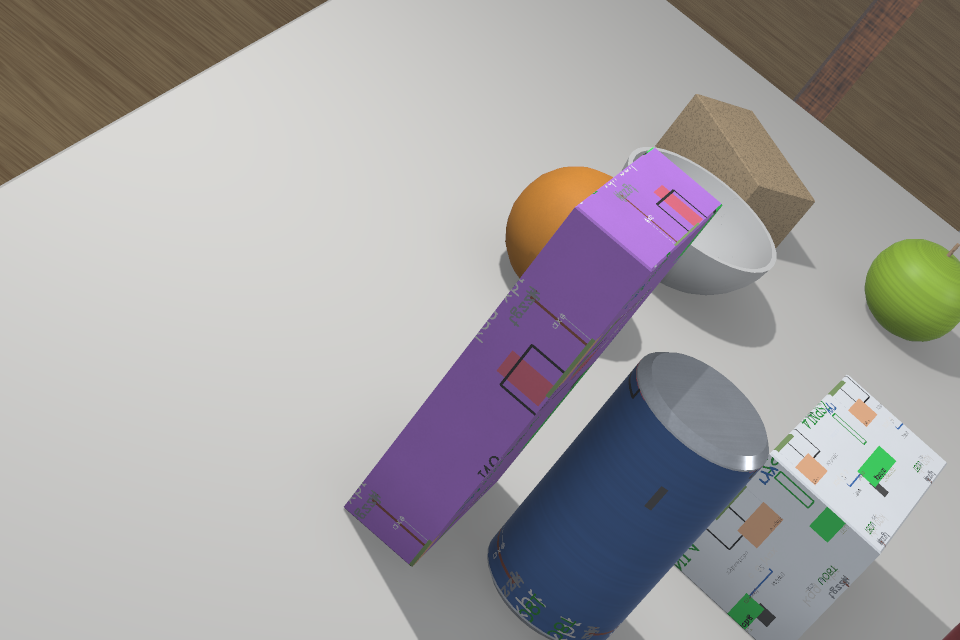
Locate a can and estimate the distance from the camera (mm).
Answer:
[627,498], 865 mm

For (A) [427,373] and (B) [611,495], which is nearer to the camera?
(B) [611,495]

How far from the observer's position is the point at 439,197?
1.147m

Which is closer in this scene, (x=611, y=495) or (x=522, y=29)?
(x=611, y=495)

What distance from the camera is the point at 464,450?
86.4 cm

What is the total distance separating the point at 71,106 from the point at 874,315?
1.450m

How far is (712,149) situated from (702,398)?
0.472 m

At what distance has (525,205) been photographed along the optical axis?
110.1cm

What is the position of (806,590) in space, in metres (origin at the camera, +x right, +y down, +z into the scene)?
(0.150, 0.124, 0.982)

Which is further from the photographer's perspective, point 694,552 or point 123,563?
point 694,552

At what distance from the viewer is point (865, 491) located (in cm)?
99.7

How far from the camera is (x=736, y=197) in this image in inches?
49.71

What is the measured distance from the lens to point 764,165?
131.6cm

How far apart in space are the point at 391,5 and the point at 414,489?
0.491m

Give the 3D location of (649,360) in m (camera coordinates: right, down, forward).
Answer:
(0.069, 0.017, 0.876)

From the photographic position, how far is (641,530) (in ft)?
2.855

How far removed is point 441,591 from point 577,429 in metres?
0.182

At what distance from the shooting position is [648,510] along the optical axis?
86.5 cm
